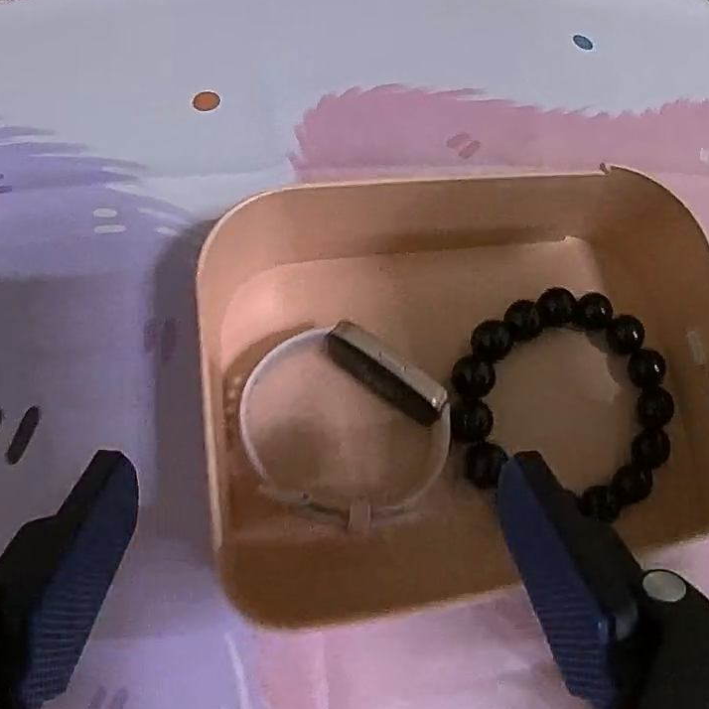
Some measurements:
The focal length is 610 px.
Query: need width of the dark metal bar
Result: 7.1cm
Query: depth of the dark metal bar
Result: 20.2cm
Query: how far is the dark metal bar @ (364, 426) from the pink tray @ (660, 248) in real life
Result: 13.2cm
